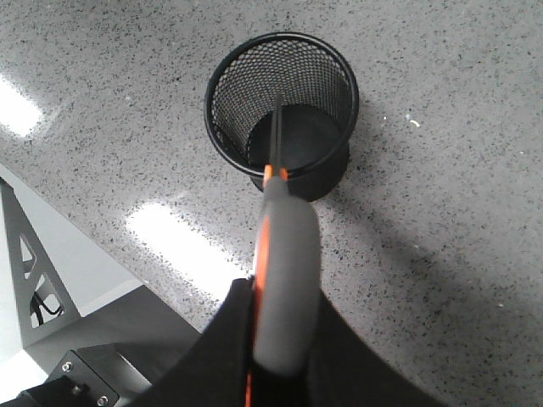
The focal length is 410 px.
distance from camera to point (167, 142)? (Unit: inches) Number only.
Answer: 13.8
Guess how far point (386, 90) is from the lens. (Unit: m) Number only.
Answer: 0.330
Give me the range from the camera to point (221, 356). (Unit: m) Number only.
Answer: 0.076
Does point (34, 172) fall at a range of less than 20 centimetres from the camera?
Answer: no
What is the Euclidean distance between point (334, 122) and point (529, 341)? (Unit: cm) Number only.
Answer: 20.2
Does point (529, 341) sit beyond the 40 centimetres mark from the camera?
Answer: no
